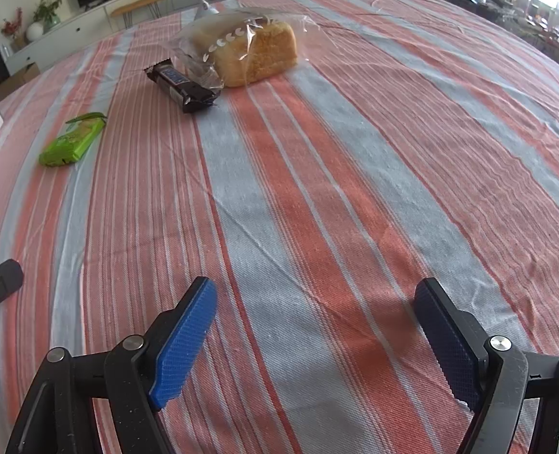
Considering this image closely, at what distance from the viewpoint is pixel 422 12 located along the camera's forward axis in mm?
341

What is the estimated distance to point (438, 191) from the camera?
0.472 ft

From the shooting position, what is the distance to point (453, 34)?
283 mm

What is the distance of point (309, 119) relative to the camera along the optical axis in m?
0.188

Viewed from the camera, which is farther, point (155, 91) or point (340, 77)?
point (155, 91)

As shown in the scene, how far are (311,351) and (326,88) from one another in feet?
0.609

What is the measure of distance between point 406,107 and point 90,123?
0.254 meters

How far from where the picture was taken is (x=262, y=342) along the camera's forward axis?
0.367 feet

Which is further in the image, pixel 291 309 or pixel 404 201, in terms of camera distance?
pixel 404 201

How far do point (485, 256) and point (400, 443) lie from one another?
0.309 feet

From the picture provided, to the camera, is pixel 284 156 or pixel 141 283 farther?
pixel 284 156

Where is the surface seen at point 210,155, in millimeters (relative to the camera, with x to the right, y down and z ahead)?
(-43, -43, 176)

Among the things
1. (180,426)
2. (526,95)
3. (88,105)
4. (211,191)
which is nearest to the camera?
(180,426)

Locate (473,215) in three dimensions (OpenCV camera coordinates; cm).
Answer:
(10.0, -0.4, 13.1)

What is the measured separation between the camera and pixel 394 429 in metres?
0.085

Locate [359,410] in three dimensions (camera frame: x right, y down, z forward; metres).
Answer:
(0.027, 0.068, 0.092)

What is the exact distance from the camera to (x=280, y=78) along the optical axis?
224 mm

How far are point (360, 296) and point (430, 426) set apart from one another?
63mm

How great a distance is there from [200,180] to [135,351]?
111 millimetres

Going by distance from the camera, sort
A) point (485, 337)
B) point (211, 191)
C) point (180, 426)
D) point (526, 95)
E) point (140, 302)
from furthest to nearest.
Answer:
point (526, 95) > point (211, 191) > point (140, 302) > point (180, 426) > point (485, 337)

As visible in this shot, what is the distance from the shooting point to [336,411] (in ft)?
0.306

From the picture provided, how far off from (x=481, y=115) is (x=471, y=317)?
18.1cm

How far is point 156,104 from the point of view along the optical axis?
0.223m
